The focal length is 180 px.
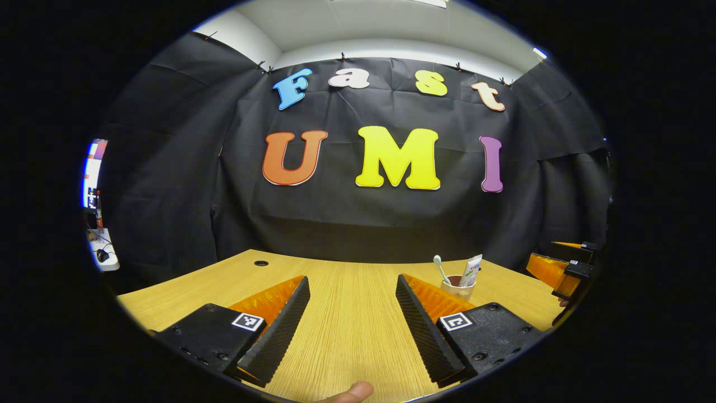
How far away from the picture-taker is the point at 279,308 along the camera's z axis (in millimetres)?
82

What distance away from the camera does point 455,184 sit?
0.59m

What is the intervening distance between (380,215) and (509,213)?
58.7 centimetres

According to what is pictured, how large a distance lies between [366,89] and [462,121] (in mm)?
442

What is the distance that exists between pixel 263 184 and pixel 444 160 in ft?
2.39

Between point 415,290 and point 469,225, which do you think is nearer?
point 415,290

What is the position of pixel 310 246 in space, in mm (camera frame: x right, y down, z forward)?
(-175, 182, 650)

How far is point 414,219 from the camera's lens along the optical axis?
24.14 inches

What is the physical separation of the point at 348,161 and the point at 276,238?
451mm

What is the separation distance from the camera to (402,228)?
618 mm

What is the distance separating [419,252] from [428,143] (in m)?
0.47

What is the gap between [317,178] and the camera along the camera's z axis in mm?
655

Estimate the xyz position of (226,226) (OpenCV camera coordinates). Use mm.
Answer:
(-605, 118, 665)

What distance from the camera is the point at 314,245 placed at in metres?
0.65

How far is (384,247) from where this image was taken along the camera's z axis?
626mm

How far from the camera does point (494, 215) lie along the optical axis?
0.58m

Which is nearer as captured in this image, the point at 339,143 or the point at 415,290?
the point at 415,290

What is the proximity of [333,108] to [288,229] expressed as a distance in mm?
596

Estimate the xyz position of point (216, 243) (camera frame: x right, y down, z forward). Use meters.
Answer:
(-0.677, 0.212, 0.652)

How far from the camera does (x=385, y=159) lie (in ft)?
2.05
